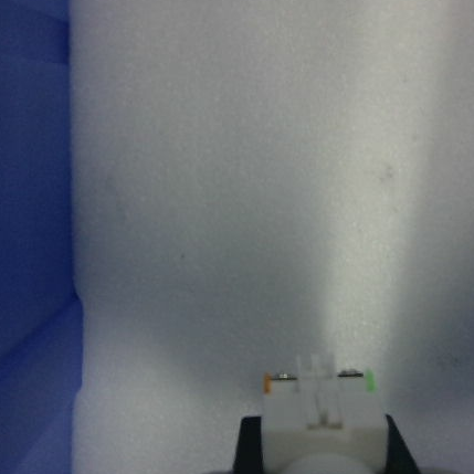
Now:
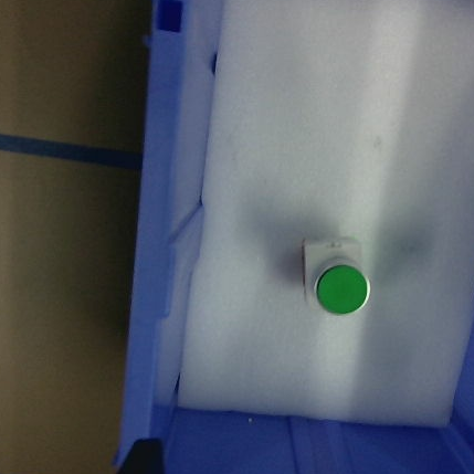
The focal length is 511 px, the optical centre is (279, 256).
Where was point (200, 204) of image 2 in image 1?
[68, 300]
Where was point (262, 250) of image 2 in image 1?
[188, 369]
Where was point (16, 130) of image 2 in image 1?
out of view
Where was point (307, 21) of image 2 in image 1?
out of view
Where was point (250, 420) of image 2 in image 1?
out of view
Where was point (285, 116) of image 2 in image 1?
[208, 134]
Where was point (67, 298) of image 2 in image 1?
out of view
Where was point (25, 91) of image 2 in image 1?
out of view
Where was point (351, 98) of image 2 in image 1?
[333, 94]
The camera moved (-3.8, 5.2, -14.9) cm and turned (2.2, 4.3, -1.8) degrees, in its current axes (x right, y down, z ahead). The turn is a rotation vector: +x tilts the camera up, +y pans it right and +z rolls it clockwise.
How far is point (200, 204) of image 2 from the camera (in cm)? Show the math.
In image 1: (68, 300)
Lens distortion: small
Corrected for the turn = (68, 300) rotated by (-2.2, -4.3, 1.8) degrees = (19, 314)
Shift in x = 19 - 200 = -181 px
Pixels from centre = 19 - 279 = -260 px
Depth = (focal length * move right - pixels from centre * move ahead) / shift = (511 * (-3.8) - (-260) * (-14.9)) / (-181) = (-1941.8 - 3874) / (-181) = -5815.8 / (-181) = 32.1 cm
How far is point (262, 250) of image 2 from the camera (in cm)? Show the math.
In image 1: (188, 369)
Lens distortion: small
Corrected for the turn = (188, 369) rotated by (-2.2, -4.3, 1.8) degrees = (143, 388)
Shift in y = 388 - 250 = 138 px
Pixels from centre = 388 - 256 = 132 px
Depth = (focal length * move down - pixels from centre * move ahead) / shift = (511 * 5.2 - 132 * (-14.9)) / 138 = (2657.2 - (-1966.8)) / 138 = 4624 / 138 = 33.5 cm
